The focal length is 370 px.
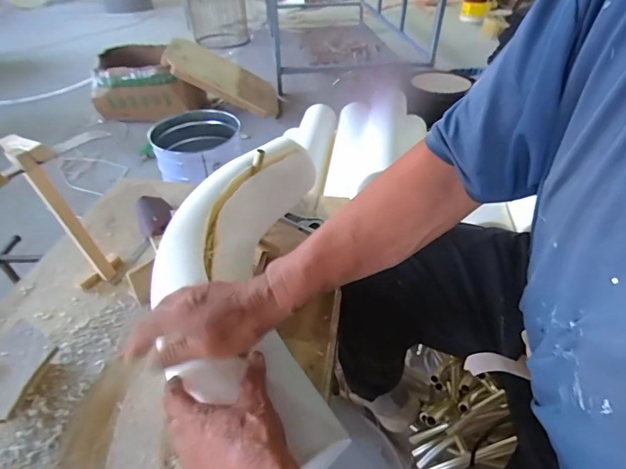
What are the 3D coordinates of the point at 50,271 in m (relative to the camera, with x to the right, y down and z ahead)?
(-0.499, 0.071, 0.708)

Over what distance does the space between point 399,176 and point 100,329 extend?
558 millimetres

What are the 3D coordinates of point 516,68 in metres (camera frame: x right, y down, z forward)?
(0.143, -0.117, 0.261)

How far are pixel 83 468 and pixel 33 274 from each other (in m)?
0.399

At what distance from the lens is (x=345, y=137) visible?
57.74 inches

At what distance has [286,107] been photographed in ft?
6.965

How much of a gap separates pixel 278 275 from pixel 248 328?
2.17 inches

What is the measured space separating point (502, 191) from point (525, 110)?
0.299ft

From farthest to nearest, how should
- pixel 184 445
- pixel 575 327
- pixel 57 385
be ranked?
pixel 57 385 > pixel 184 445 > pixel 575 327

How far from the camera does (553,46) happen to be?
23.2 centimetres

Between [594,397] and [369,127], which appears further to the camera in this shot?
[369,127]

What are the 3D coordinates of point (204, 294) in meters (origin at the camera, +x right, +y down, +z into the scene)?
(-0.104, 0.057, 0.356)

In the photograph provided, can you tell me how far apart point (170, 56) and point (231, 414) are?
1739 mm

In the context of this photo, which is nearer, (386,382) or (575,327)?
(575,327)

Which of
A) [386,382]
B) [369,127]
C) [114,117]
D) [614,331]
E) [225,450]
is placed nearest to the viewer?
[614,331]

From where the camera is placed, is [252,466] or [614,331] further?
[252,466]

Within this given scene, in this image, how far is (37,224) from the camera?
4.403 ft

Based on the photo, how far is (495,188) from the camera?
0.333 metres

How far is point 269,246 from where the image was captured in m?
0.669

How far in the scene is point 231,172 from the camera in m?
0.623

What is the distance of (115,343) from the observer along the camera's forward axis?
1.995 ft

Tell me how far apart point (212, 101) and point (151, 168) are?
591 millimetres

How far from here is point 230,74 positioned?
1935 mm
